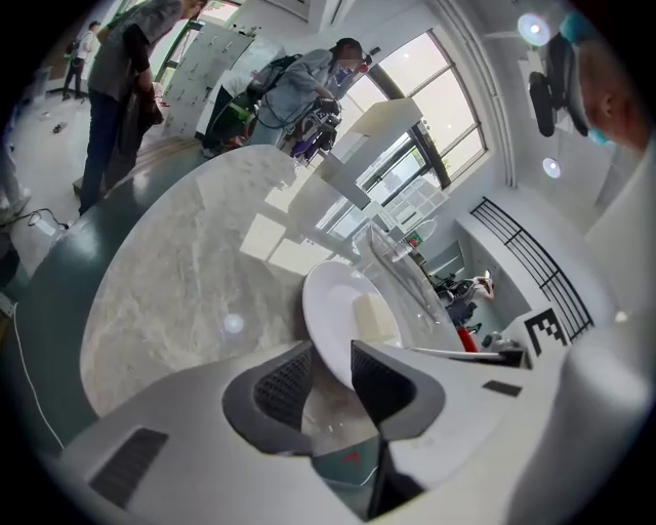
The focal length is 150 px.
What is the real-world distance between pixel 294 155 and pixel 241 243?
2780 mm

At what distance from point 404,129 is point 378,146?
36.4 centimetres

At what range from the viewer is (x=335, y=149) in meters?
2.02

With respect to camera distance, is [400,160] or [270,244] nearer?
[270,244]

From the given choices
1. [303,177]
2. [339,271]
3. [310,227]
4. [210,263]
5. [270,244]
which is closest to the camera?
[210,263]

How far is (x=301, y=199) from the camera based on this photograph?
277 millimetres

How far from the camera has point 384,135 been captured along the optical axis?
1.34 m

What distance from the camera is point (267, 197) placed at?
0.646 ft

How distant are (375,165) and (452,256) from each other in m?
4.95

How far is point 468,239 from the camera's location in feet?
14.74

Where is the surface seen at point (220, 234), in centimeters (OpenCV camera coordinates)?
(-9.0, -2.4, 11.1)

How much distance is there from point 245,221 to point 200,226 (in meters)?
0.05

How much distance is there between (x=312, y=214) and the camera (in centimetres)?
26.2

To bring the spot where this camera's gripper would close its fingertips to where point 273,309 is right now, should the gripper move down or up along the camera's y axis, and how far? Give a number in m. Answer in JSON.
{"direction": "up", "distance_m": 0.020}

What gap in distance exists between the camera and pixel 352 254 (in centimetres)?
27.3

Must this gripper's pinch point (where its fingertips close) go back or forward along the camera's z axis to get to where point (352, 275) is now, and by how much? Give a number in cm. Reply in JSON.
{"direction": "forward", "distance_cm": 5.9}

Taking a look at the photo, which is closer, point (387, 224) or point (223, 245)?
point (223, 245)

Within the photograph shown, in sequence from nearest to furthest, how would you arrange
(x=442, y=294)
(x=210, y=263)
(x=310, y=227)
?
(x=210, y=263)
(x=310, y=227)
(x=442, y=294)

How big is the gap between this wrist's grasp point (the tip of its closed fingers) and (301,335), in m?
0.03

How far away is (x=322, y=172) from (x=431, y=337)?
2239 millimetres

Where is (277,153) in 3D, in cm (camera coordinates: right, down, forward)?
(-15.5, -32.5, 38.5)

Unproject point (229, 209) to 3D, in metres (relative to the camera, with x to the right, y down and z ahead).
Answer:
(-0.100, -0.054, 0.133)

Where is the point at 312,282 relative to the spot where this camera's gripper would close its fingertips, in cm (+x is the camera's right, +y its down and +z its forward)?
(-2.4, -3.6, 2.7)

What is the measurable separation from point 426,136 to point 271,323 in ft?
14.42

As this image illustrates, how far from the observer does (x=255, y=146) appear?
0.31m

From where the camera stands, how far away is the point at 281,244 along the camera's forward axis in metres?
0.16
